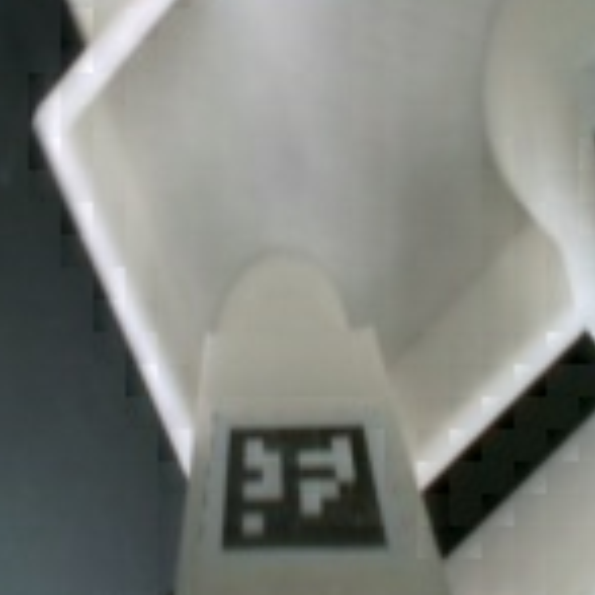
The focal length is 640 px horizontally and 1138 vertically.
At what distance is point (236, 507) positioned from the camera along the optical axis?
0.078m

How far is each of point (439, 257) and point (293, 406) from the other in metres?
0.062

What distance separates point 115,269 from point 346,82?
5.4 cm

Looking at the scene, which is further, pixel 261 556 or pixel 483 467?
pixel 483 467

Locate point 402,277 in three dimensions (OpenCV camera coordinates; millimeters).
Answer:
(23, -3, 144)

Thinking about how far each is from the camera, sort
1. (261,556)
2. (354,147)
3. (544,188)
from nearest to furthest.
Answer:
(261,556)
(544,188)
(354,147)

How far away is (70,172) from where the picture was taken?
0.355 ft

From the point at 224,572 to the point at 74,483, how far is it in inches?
3.56

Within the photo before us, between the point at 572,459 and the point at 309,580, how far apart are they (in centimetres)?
10.1

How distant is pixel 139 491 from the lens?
15.1 centimetres

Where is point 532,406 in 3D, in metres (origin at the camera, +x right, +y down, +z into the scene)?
(0.055, 0.014, 0.153)

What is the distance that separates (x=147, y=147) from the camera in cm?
13.5

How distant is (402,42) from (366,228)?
2.3 cm

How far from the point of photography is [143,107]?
0.437 feet

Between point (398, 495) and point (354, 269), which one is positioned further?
point (354, 269)

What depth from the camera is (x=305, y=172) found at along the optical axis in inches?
5.45

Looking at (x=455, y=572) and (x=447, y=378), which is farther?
(x=455, y=572)

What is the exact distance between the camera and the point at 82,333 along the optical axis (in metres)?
0.143

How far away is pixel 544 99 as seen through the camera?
0.106 meters

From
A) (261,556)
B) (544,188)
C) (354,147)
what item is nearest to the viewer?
(261,556)

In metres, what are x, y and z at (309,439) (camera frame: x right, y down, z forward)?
(0.002, 0.011, 0.087)

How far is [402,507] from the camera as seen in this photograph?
78mm
